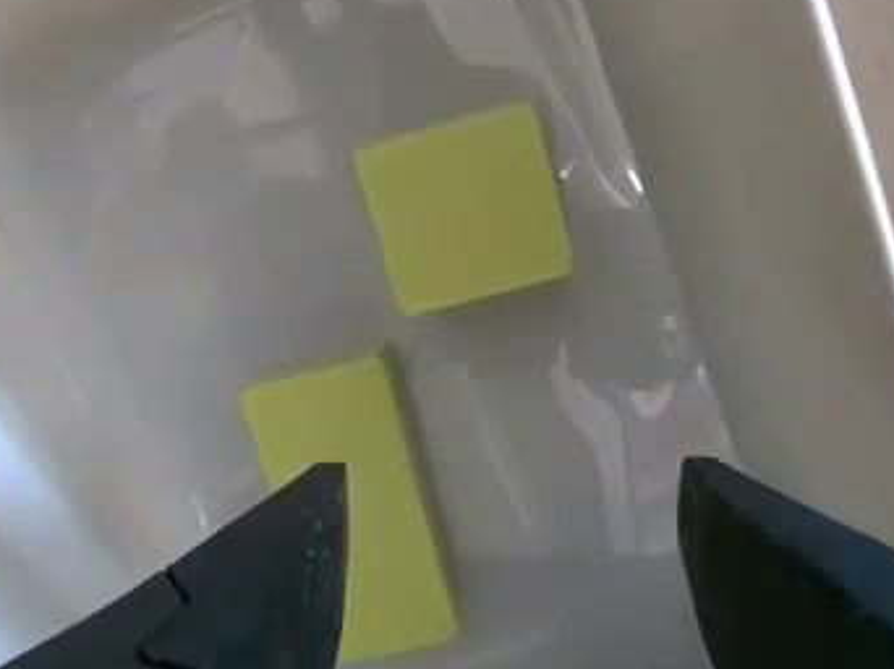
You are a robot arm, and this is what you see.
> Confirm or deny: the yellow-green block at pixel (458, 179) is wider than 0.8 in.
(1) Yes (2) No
1
